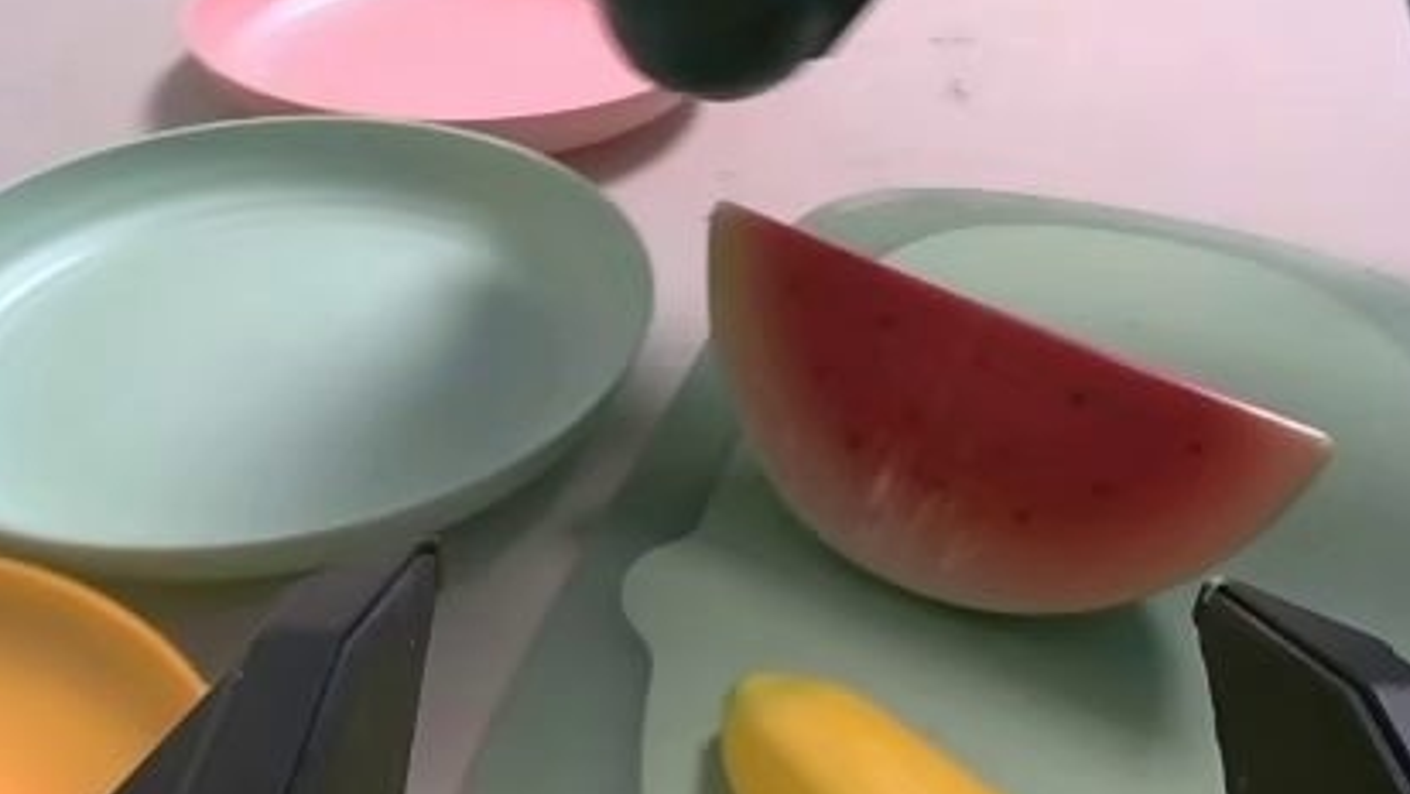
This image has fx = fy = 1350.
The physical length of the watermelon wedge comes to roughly one hundred fourteen millimetres.
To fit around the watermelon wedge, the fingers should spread sixty-three millimetres.
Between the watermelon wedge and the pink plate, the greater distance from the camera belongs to the pink plate.
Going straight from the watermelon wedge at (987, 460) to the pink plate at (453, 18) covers three hundred fifty-six millimetres.
